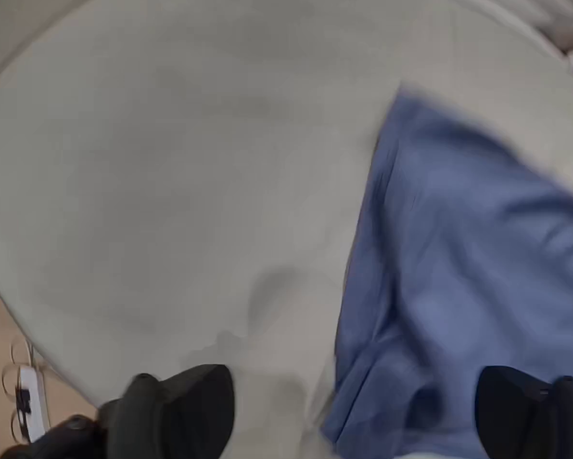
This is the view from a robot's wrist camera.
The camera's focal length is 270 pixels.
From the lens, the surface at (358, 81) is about 337 millimeters away.
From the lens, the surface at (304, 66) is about 347 millimeters away.
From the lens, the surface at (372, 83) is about 339 millimeters away.
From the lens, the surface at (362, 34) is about 433 millimeters away.
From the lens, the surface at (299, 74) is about 333 millimeters away.
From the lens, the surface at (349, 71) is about 348 millimeters away.
